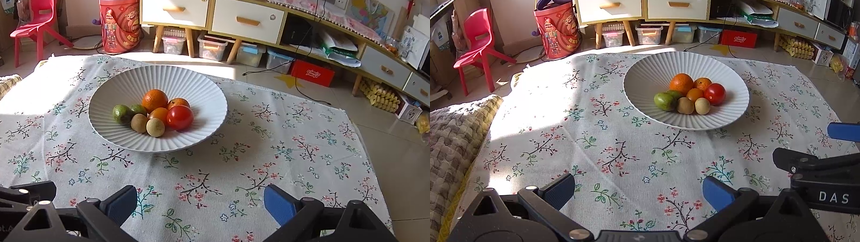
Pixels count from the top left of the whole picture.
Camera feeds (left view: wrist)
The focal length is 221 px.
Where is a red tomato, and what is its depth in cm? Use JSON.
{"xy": [180, 117], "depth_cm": 29.6}
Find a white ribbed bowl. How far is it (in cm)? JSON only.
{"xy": [202, 89], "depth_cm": 36.9}
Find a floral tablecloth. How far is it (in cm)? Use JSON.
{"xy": [261, 148], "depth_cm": 33.5}
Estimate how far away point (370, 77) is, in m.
1.05
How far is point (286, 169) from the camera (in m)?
0.31
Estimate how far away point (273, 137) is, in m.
0.36
